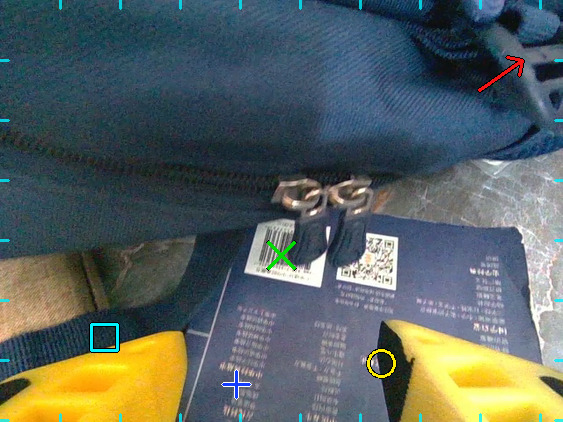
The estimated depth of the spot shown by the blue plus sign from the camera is 12.8 cm.
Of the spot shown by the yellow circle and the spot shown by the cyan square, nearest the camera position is the spot shown by the yellow circle.
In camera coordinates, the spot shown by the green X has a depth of 15.5 cm.
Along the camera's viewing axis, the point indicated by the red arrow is 7.5 cm out.
